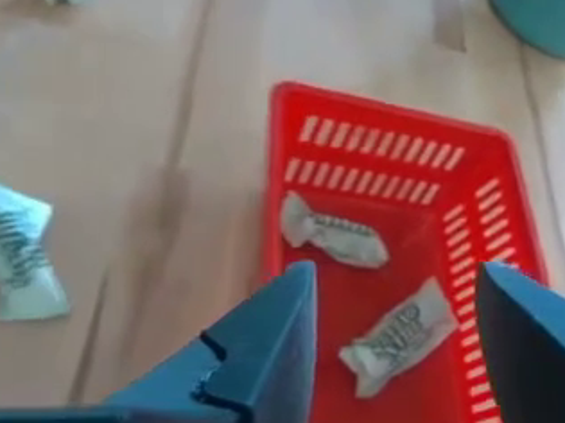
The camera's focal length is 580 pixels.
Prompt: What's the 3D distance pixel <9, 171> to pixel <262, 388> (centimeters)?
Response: 20.6

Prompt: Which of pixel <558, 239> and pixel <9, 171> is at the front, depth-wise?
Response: pixel <9, 171>

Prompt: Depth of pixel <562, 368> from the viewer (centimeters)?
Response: 6.8

